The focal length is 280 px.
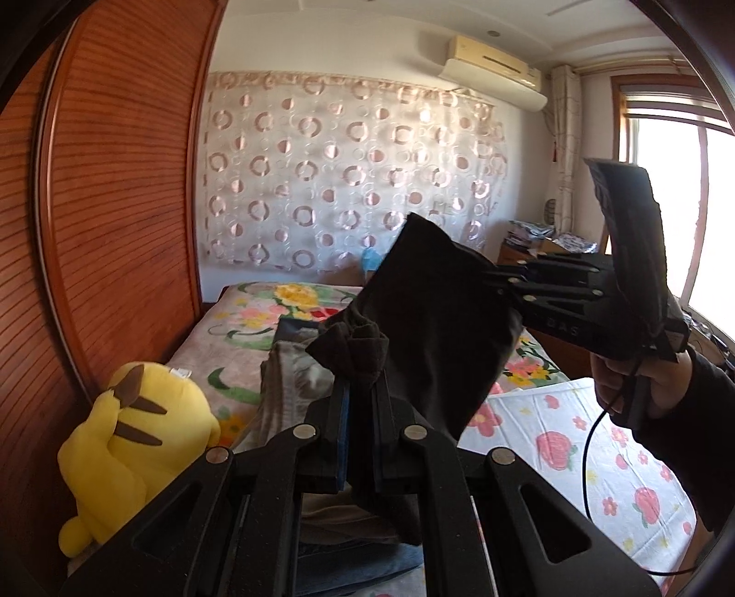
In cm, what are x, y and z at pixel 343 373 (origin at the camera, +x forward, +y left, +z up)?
(11.6, 0.7, -2.6)

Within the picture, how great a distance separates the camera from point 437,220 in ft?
6.26

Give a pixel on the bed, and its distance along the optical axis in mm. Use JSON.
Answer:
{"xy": [574, 441], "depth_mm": 299}

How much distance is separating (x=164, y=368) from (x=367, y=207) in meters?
1.66

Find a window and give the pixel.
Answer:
[689,207]

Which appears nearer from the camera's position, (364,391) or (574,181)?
(364,391)

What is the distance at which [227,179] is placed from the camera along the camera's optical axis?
5.277 feet

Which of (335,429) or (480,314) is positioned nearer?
(335,429)

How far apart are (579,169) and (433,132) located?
3.875ft

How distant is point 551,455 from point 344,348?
1.177 ft

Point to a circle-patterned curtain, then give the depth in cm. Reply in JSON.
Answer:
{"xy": [349, 175], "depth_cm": 171.5}

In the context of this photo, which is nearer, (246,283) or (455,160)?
(246,283)

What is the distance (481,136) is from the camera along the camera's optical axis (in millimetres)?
1661

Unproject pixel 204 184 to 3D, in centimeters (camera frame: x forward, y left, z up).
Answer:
(159.4, 107.1, 85.8)

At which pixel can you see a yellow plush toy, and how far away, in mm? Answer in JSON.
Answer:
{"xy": [133, 441], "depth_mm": 293}

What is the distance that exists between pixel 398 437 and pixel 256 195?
6.310ft

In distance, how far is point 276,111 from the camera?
1465 millimetres

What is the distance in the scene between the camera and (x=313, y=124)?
1540 mm

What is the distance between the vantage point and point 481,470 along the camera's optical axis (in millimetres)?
63

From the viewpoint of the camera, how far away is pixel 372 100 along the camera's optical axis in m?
1.51

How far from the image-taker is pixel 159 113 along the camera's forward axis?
0.47m
